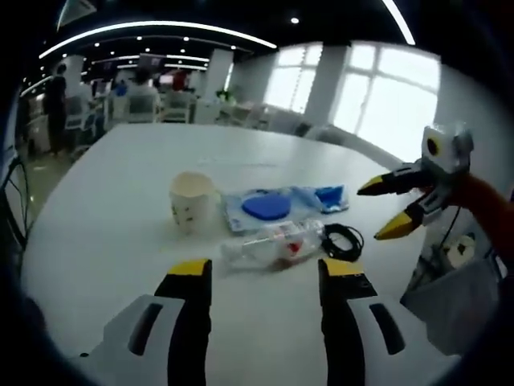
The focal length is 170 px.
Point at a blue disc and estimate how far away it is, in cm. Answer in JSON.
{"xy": [270, 207], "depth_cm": 35.8}
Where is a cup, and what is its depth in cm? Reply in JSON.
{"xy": [191, 189], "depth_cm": 23.9}
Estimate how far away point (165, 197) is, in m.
0.313
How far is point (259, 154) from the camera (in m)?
0.694
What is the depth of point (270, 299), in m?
0.191
